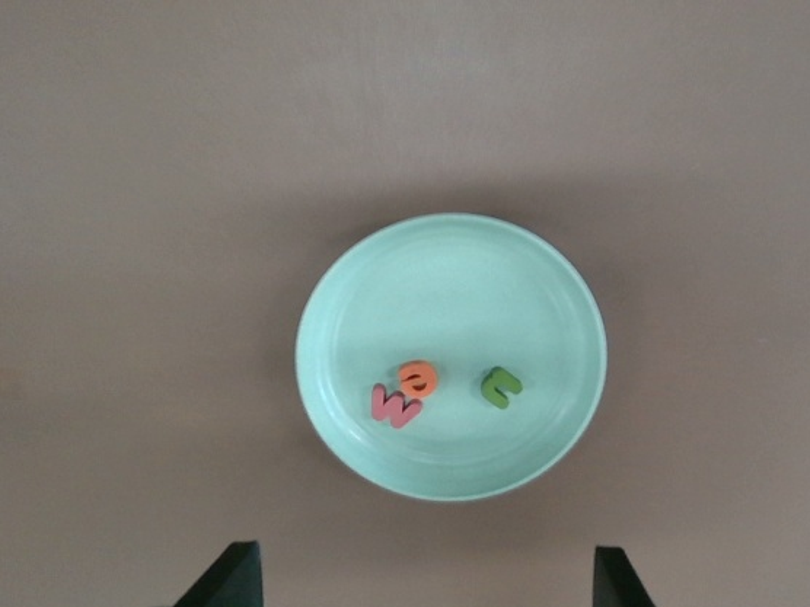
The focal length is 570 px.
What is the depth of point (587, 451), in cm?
42.0
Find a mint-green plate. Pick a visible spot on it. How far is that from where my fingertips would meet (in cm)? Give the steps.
Where the fingertips would meet: pixel (432, 556), depth ≈ 16.4 cm
Mint-green plate: pixel (464, 291), depth ≈ 36.9 cm
Ahead = object depth - fingertip depth = 36.9 - 16.4 = 20.5 cm
Right of the fingertips ≈ 0.7 cm
Down from the fingertips ≈ -9.9 cm
Total distance = √(ahead² + right² + down²) = √(20.5² + 0.7² + (-9.9)²) = 22.8 cm
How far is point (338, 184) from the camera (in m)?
0.347
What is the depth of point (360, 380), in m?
0.385
